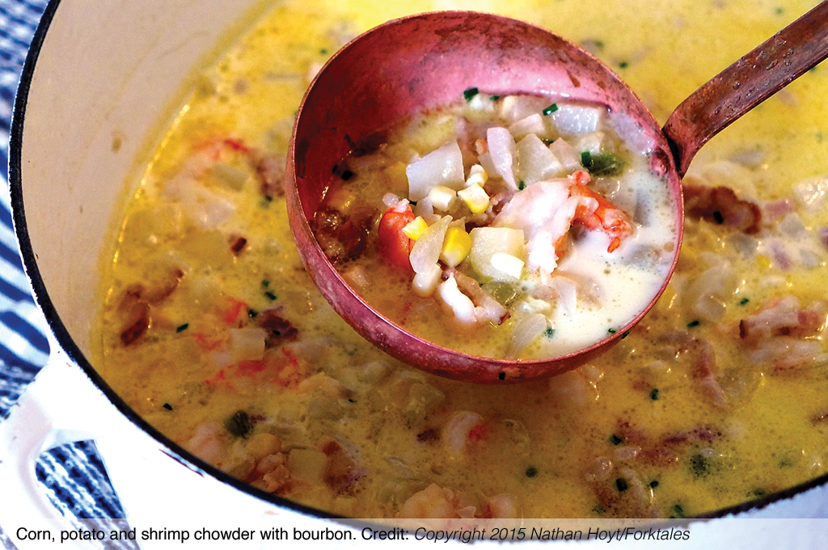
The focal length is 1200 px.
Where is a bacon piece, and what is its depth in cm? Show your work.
Position in the image: (722, 208)
Opposite edges: (684, 194), (760, 222)
Size in the image = √((760 − 684)² + (222 − 194)²) = 81 px
True size ≈ 2.2 cm
Depth = focal length × true size ÷ size in the image = 1200 × 2.2 ÷ 81 = 32.6 cm
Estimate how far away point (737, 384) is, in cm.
29.7
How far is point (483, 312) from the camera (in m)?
0.279
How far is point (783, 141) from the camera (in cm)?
34.1
